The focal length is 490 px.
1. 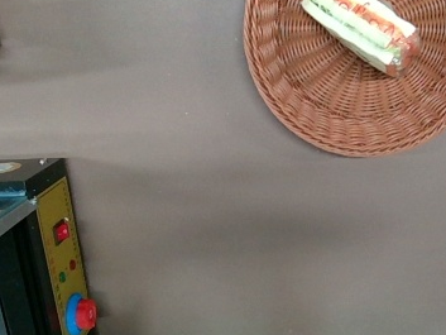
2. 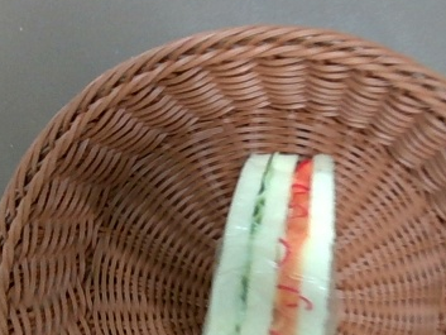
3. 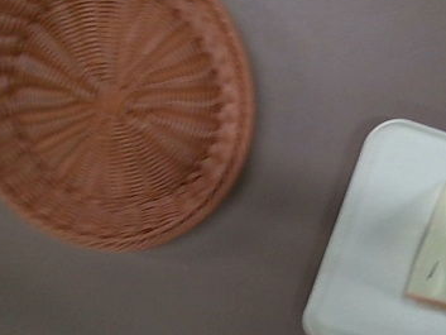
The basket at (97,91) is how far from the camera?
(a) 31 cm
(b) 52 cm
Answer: b
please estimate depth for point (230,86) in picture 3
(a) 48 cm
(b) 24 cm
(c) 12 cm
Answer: a
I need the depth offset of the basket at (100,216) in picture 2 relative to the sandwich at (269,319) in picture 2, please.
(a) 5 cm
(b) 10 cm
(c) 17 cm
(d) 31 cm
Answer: b
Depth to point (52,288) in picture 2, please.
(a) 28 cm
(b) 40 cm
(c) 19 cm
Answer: a
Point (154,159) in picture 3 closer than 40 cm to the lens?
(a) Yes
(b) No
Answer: b
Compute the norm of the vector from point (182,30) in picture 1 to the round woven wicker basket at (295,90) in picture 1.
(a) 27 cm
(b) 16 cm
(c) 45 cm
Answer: b
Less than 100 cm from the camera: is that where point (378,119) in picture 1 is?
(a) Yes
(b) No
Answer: a
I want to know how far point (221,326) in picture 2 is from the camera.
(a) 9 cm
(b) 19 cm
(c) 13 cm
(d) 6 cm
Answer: b
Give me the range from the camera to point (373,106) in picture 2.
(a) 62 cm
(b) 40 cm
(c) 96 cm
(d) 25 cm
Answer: d
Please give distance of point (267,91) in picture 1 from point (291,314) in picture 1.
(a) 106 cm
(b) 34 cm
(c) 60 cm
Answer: b
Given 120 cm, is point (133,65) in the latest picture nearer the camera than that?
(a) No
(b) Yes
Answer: b
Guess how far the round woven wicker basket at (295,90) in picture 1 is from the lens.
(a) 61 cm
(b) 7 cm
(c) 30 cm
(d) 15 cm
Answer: a
